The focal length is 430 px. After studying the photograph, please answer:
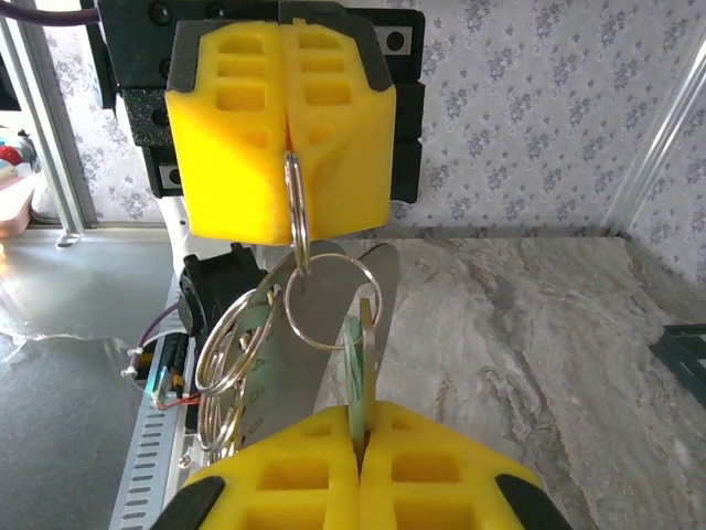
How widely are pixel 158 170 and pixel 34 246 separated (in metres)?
0.64

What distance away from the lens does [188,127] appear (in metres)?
0.09

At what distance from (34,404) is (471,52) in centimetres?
72.6

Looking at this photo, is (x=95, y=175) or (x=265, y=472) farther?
(x=95, y=175)

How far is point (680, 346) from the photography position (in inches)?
21.85

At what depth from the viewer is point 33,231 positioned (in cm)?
68.0

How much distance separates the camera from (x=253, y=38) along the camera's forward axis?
10.9 centimetres

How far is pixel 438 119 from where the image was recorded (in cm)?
71.1

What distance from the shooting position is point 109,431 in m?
0.43

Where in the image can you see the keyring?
(295,204)

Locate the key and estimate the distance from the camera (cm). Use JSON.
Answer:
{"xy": [356, 359], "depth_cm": 7.6}

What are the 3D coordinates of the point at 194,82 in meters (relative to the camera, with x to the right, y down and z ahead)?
(-0.035, -0.040, 0.094)

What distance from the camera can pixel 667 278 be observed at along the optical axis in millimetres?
754

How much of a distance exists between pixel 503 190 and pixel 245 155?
2.648ft

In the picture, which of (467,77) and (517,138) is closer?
(467,77)

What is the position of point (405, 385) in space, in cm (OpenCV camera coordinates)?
(6.0, 14.2, 50.8)

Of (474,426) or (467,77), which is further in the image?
(467,77)

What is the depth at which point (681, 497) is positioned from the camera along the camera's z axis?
42.9cm

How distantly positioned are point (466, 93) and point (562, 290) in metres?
0.35

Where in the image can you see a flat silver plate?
(289, 381)
